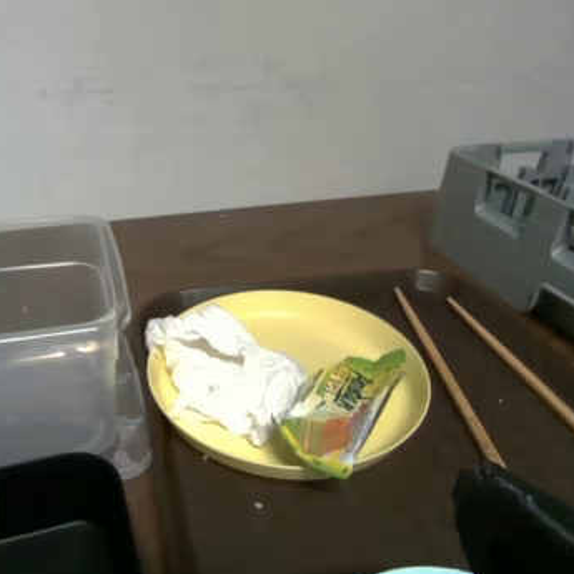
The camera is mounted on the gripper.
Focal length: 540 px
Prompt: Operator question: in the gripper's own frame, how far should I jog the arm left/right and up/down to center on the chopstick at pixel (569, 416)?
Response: 224mm right; 148mm down

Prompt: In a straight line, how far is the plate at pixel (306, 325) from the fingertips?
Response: Roughly 334mm

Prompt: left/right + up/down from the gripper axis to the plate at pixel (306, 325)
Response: 65mm right; 131mm down

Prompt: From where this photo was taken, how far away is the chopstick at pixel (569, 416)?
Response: Roughly 346mm

